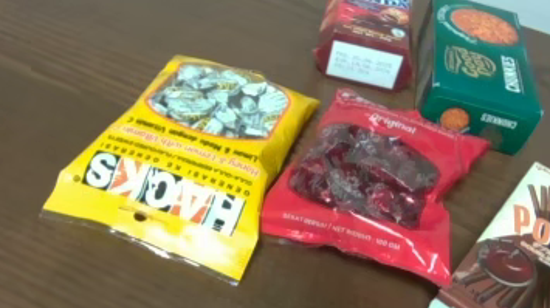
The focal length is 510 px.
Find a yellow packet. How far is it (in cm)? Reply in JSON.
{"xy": [166, 181], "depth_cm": 27.1}
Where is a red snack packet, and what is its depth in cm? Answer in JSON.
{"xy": [352, 200], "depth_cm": 27.4}
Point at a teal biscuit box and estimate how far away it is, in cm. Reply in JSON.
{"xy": [476, 88], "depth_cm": 34.7}
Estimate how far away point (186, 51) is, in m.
0.398
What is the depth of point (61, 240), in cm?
26.1
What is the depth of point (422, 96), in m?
0.375
